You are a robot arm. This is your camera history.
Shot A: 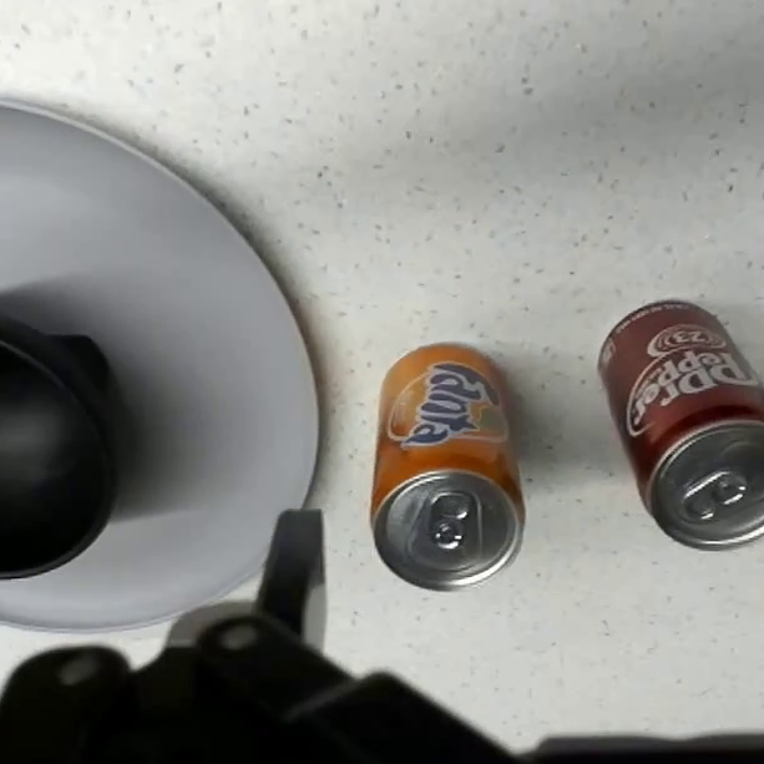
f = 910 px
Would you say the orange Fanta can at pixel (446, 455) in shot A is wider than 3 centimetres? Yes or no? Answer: Yes.
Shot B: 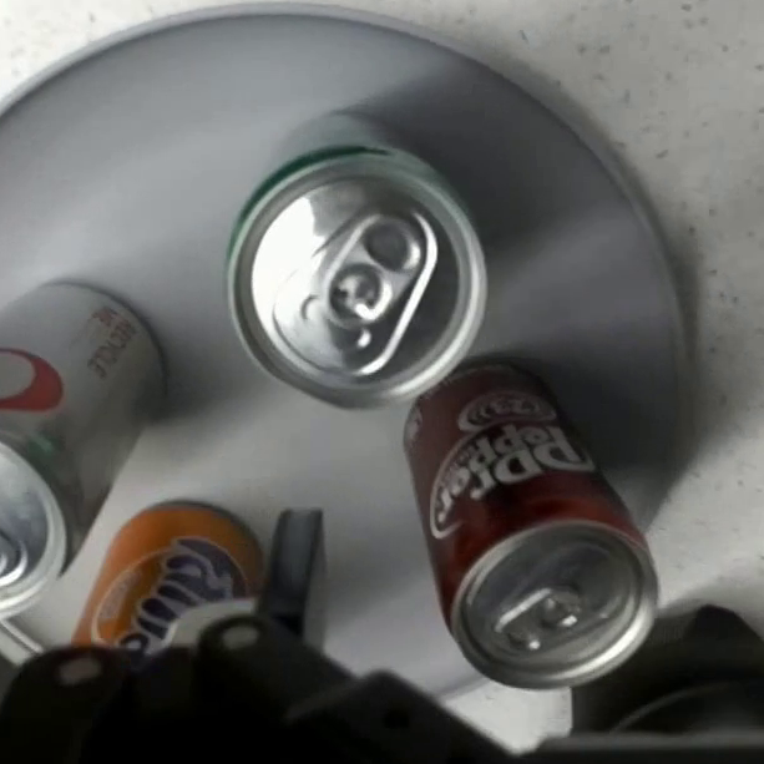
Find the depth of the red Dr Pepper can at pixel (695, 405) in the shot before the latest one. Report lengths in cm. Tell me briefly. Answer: About 31.3 centimetres from the camera.
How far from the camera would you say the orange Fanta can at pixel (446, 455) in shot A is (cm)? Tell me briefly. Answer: 32.0 centimetres from the camera.
